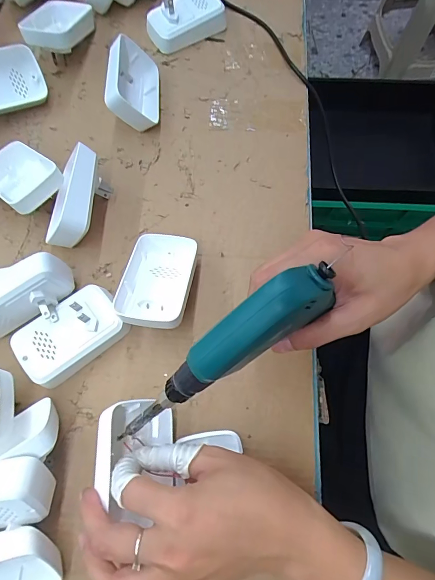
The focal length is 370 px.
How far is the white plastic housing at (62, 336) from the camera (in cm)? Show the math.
Edges: (21, 368), (113, 307)
Physical span ≈ 9.8 cm
Span in the image = sqrt((113 - 21)^2 + (368 - 307)^2) = 110 px
Depth = focal length * physical span / span in the image = 370 * 9.8 / 110 = 33.0 cm
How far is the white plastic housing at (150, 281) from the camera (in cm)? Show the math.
Edges: (167, 234), (143, 327)
Physical span ≈ 8.9 cm
Span in the image = sqrt((167 - 143)^2 + (327 - 234)^2) = 96 px
Depth = focal length * physical span / span in the image = 370 * 8.9 / 96 = 34.3 cm
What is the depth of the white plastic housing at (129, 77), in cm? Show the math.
Edges: (131, 39), (131, 127)
Physical span ≈ 9.8 cm
Span in the image = 127 - 39 = 88 px
Depth = focal length * physical span / span in the image = 370 * 9.8 / 88 = 41.2 cm
